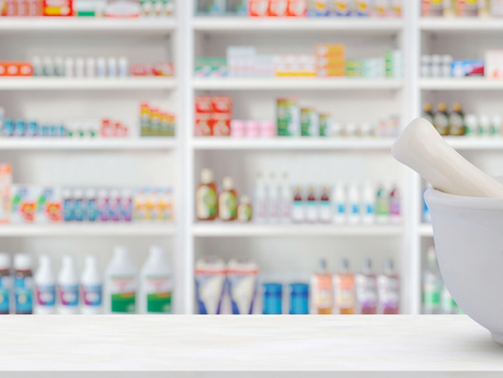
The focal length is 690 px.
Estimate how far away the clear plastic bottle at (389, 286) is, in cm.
351.8
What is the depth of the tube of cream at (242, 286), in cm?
354.9
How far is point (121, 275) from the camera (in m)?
3.516
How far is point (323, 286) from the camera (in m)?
3.514
